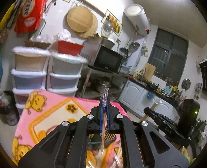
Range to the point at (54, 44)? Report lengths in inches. 27.3 inches
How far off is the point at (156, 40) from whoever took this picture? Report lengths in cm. 180.9 centimeters
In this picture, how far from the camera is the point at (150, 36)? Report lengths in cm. 177.6 centimeters
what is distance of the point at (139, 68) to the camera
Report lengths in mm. 2082 millimeters
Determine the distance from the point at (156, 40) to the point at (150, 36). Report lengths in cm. 21.7 centimeters
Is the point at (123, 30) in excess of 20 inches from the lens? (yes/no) Yes
